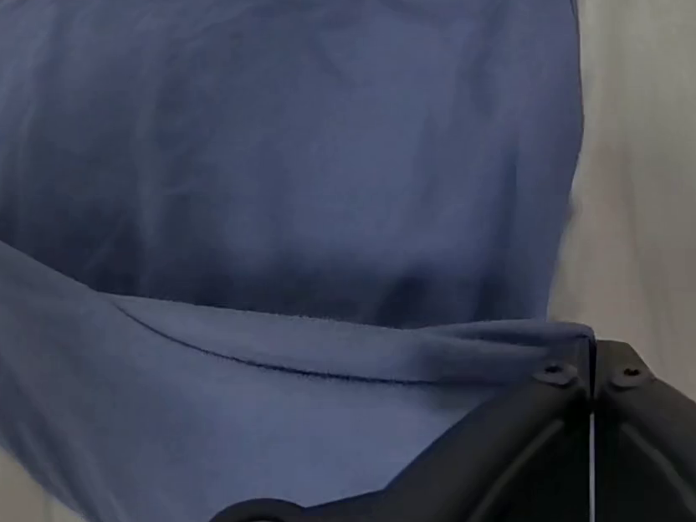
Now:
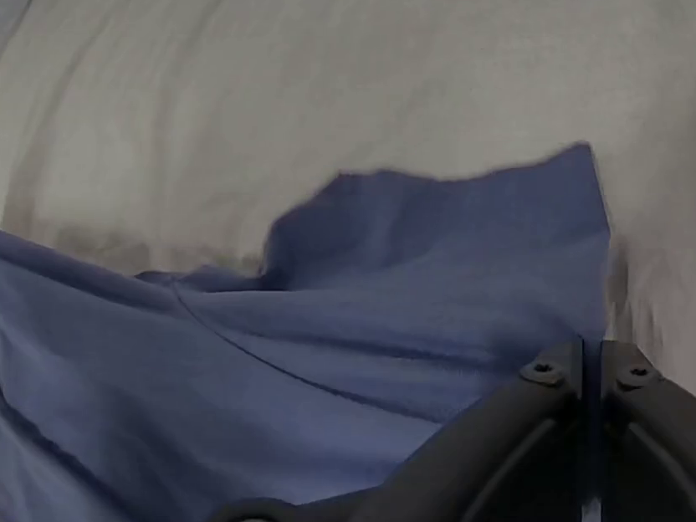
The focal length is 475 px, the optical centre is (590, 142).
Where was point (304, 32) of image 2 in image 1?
out of view
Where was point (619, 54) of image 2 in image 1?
out of view
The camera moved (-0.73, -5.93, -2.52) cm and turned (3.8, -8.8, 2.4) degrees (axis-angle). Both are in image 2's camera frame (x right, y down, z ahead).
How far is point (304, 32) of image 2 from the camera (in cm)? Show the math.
Match in image 1: out of view, so can't triangulate
Depth ≈ 36.8 cm
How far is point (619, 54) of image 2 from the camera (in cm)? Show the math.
Match in image 1: out of view, so can't triangulate
Depth ≈ 31.9 cm
